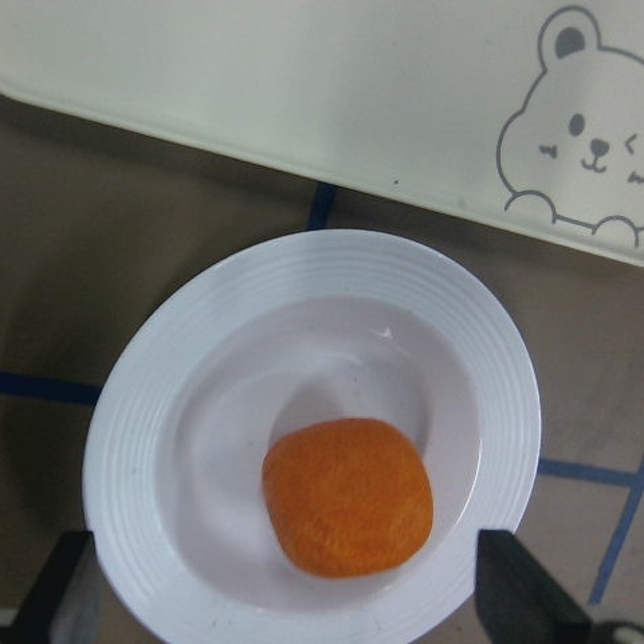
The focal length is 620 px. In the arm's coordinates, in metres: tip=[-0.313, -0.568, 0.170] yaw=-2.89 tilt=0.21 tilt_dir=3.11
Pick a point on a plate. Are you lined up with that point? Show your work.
Plate: at (310, 328)
Spot straight below the gripper: (203, 404)
Error right in the picture ~ 0.051 m
Error up in the picture ~ 0.033 m
Picture right, in the arm's axes = (cos(yaw), sin(yaw)) = (cos(-2.89), sin(-2.89)) = (-0.969, -0.249)
Picture up, in the arm's axes = (-sin(yaw), cos(yaw)) = (0.249, -0.969)
Move = error right * picture right + error up * picture up = 0.051 * (-0.969, -0.249) + 0.033 * (0.249, -0.969) = (-0.041, -0.045) m
Target = tip + move = (-0.313, -0.568) + (-0.041, -0.045) = (-0.354, -0.613) m
Length of the move = sqrt((-0.041)**2 + (-0.045)**2) = 0.061 m
Lined up (within 0.02 m)? 0.061 >= 0.02, so no
